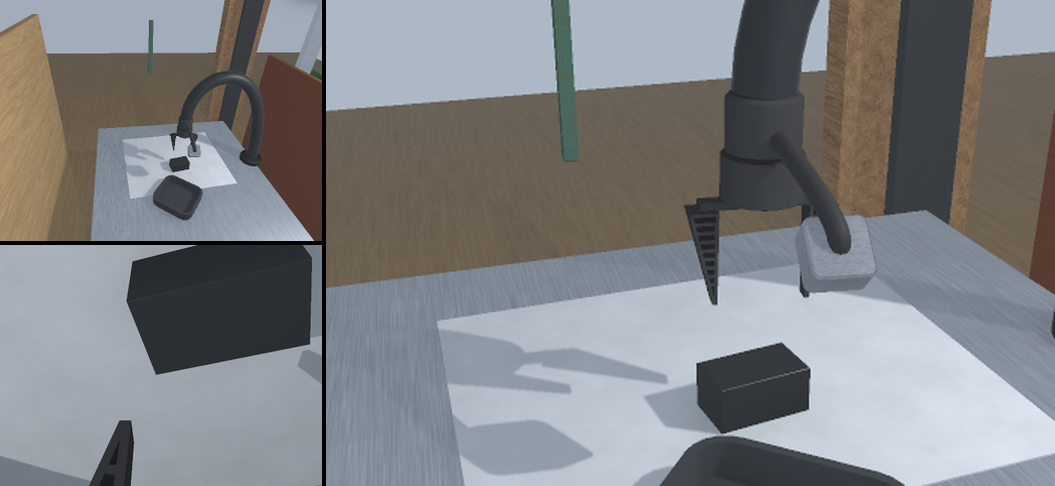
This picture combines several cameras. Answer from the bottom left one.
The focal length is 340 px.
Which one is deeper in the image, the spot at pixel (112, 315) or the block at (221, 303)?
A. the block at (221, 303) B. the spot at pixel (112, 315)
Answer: B.
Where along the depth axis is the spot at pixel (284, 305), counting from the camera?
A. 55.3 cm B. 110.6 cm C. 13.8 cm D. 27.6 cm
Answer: C.
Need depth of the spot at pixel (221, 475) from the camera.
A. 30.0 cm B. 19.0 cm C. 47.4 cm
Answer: A.
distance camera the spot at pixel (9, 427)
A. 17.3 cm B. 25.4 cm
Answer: B.
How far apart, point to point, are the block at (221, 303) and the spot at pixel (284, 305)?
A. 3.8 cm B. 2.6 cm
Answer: B.
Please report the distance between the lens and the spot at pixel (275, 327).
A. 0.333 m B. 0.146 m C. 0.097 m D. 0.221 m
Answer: B.
